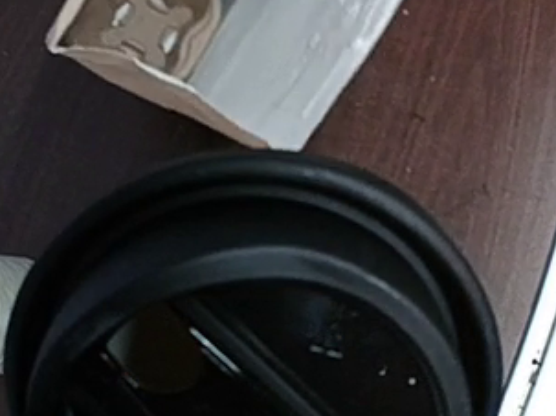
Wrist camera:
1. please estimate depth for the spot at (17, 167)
The depth is 53.0 centimetres.
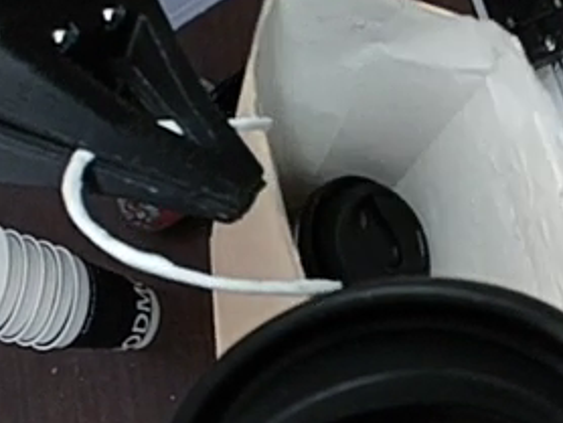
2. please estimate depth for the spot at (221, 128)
The depth is 18.7 centimetres.
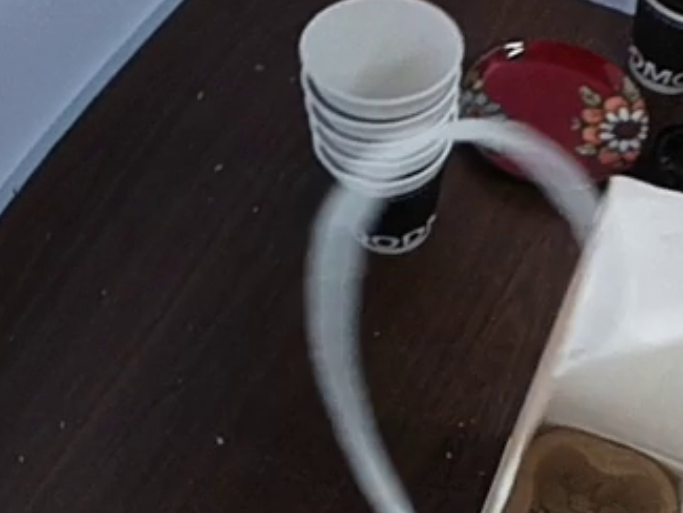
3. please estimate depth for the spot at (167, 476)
The depth is 45.0 centimetres.
